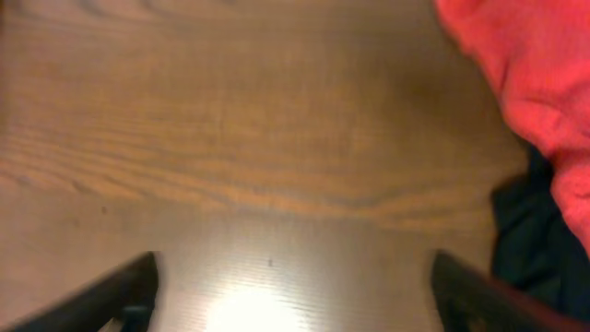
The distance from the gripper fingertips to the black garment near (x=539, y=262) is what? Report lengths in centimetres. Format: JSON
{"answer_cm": 25.8}
